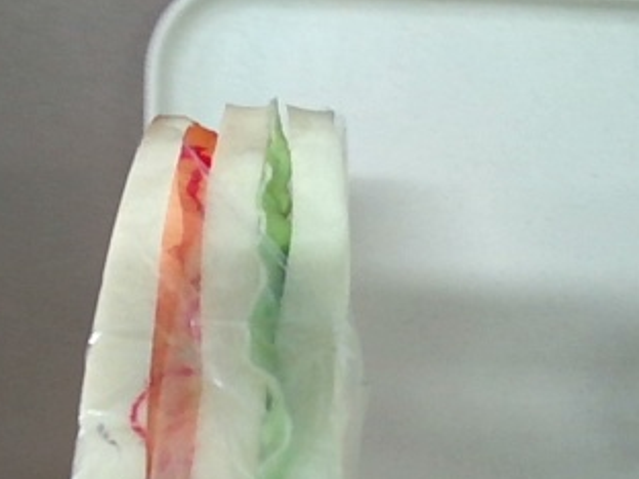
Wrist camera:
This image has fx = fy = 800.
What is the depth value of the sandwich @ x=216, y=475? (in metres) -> Approximately 0.131 metres.
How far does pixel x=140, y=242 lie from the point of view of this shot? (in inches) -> Its depth is about 6.3 inches.
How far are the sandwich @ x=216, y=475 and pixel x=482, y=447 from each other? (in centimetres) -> About 18.7 centimetres, straight-line.
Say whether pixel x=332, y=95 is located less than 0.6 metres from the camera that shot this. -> yes
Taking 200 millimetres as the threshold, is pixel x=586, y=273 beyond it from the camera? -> yes
